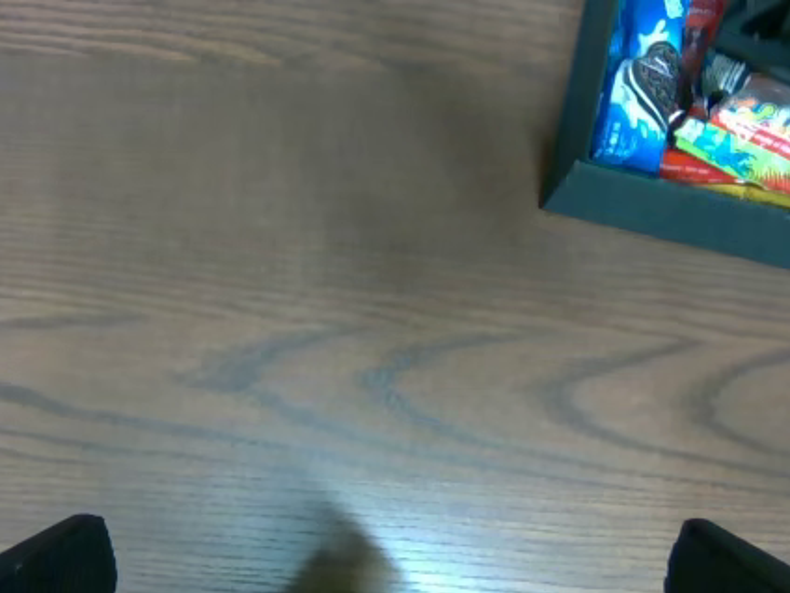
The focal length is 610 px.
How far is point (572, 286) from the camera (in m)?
0.396
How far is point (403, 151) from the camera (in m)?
0.408
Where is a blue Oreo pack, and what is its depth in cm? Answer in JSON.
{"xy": [638, 96], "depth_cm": 32.2}
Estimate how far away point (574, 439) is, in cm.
38.3
